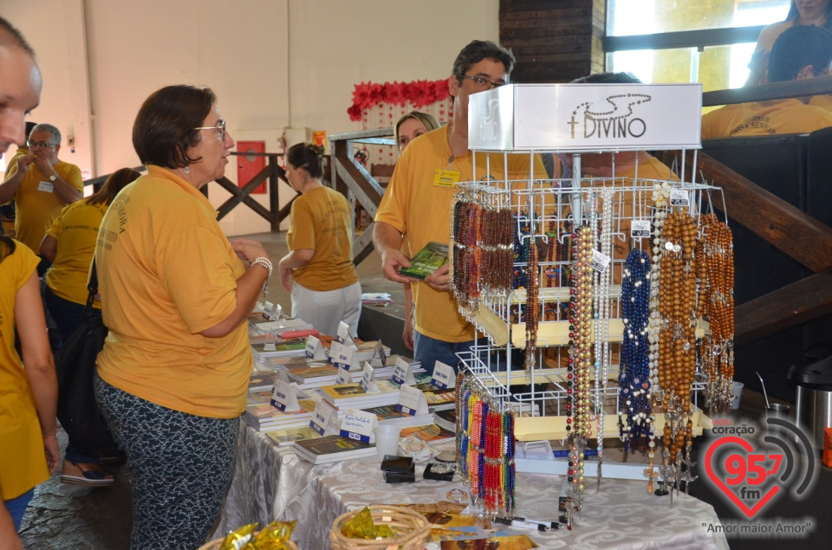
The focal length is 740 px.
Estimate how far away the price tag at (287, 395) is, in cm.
227.3
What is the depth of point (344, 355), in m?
2.749
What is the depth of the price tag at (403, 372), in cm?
254.7
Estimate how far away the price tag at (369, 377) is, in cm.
236.5
